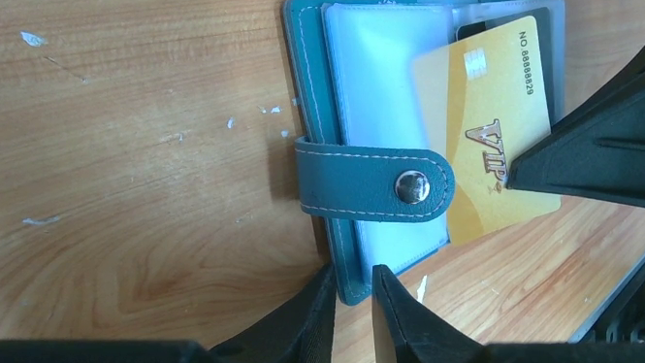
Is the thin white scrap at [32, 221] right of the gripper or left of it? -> left
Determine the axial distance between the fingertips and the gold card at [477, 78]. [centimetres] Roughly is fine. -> approximately 7 cm
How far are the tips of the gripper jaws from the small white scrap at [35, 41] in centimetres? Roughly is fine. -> approximately 11 cm
